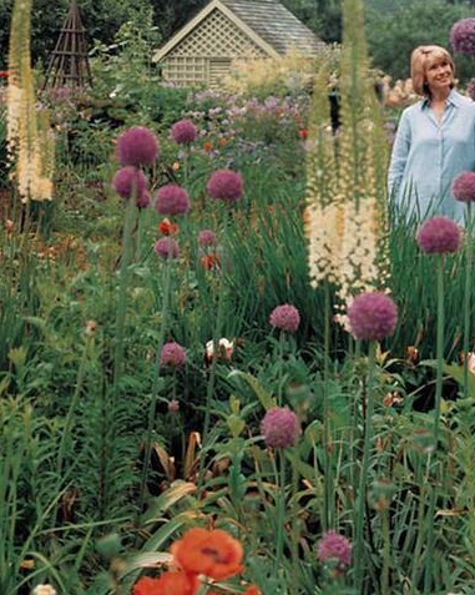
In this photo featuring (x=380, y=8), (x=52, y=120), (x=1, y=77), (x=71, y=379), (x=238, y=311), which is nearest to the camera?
(x=71, y=379)

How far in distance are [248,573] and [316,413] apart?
1.02 meters

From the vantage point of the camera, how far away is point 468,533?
248 cm

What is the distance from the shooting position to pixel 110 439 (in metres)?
2.56

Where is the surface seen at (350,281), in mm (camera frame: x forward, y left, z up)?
(2112, -246, 35)

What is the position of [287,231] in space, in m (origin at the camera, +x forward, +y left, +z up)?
(3.94, -0.20, 0.27)

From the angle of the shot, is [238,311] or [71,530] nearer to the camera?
[71,530]

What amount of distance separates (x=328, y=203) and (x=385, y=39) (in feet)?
82.1

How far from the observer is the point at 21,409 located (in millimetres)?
2784

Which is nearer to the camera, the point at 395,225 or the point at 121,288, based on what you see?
the point at 121,288

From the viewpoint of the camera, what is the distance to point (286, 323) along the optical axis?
2627 mm

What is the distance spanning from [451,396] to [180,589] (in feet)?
7.65

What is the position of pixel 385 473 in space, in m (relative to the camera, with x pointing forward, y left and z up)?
(2.67, -0.40, -0.48)

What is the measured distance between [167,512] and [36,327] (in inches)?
29.3

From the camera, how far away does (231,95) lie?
44.3 ft

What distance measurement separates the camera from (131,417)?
3.21 metres

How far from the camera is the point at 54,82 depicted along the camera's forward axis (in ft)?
49.4

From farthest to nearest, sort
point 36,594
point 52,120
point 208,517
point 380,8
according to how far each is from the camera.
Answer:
point 380,8 > point 52,120 > point 208,517 > point 36,594

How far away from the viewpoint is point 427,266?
3.69 meters

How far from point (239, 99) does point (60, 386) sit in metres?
10.4

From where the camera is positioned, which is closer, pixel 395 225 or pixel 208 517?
pixel 208 517

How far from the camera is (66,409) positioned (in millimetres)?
2943

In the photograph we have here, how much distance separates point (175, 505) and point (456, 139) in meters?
3.17
